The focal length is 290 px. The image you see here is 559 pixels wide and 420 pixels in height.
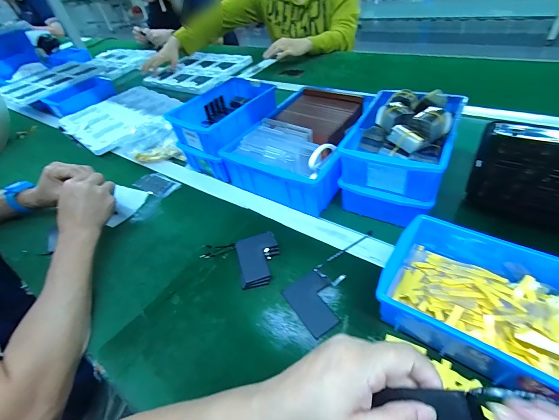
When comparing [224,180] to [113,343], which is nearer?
[113,343]

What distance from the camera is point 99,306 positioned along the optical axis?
40.7 centimetres

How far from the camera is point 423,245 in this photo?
384mm

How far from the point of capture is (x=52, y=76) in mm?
1150

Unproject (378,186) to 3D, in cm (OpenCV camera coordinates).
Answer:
(13.9, -3.3, 40.1)

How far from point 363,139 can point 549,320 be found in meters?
0.298

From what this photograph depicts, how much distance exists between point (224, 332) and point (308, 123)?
28.99 inches

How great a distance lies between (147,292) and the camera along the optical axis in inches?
16.16

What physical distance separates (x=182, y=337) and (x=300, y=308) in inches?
5.96

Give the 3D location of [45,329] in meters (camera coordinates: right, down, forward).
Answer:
(-0.274, 0.139, 0.335)

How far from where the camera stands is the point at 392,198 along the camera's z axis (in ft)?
1.317

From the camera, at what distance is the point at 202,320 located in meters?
0.369

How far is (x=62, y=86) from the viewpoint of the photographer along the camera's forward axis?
1056mm

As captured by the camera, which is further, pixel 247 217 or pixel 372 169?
pixel 247 217

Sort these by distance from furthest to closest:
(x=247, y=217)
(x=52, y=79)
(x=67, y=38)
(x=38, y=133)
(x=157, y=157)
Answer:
(x=67, y=38), (x=52, y=79), (x=38, y=133), (x=157, y=157), (x=247, y=217)

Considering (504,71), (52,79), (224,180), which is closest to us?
(224,180)

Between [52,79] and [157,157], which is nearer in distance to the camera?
[157,157]

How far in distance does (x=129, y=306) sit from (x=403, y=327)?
13.94 inches

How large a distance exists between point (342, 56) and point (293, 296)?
3.037 feet

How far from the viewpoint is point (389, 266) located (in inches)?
12.40

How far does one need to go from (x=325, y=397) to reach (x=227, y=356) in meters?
0.192

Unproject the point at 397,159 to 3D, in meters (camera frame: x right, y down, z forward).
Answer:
(0.150, -0.064, 0.365)

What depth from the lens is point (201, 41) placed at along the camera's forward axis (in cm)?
124.7
